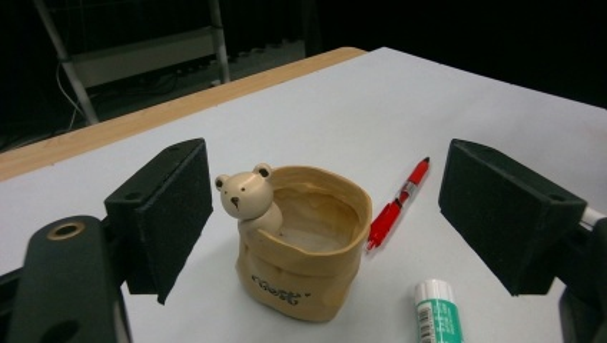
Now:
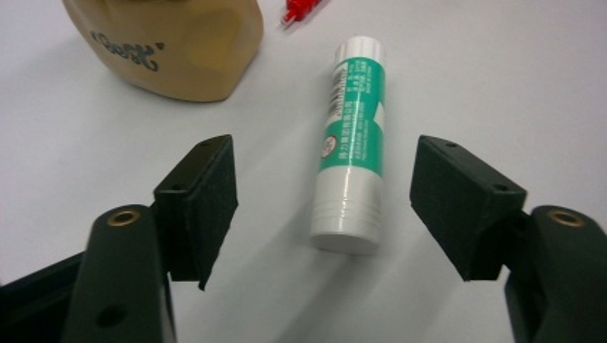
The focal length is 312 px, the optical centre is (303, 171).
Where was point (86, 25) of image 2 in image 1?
[252, 271]
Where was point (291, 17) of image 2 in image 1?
[372, 246]
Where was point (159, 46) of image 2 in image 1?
[306, 295]
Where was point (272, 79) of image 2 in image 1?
[364, 300]
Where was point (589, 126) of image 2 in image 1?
out of view
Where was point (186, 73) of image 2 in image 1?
[316, 308]
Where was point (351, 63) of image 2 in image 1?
[434, 304]
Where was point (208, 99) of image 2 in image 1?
[321, 320]
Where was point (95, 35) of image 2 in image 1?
[256, 278]
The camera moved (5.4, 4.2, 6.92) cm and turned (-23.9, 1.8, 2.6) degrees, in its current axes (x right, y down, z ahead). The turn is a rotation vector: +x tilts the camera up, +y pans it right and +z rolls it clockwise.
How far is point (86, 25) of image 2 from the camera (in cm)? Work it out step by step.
Same point in image 1: (252, 271)
Lens distortion: small
With the camera's turn undone = (252, 271) rotated by (23.9, -1.8, -2.6) degrees = (246, 140)
Shift in x = 246 − 86 = 160 px
Pixels from centre = 246 − 303 = -57 px
Depth = (focal length × move right − pixels from centre × move ahead) / shift = (312 × 5.4 − (-57) × 6.92) / 160 = (1684.8 − (-394.44)) / 160 = 2079.24 / 160 = 13.0 cm
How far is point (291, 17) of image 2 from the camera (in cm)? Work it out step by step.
Same point in image 1: (372, 246)
Lens distortion: small
With the camera's turn undone = (372, 246) rotated by (23.9, -1.8, -2.6) degrees = (361, 111)
Shift in y = 111 − 17 = 94 px
Pixels from centre = 111 − 171 = -60 px
Depth = (focal length × move down − pixels from centre × move ahead) / shift = (312 × 4.2 − (-60) × 6.92) / 94 = (1310.4 − (-415.2)) / 94 = 1725.6 / 94 = 18.4 cm
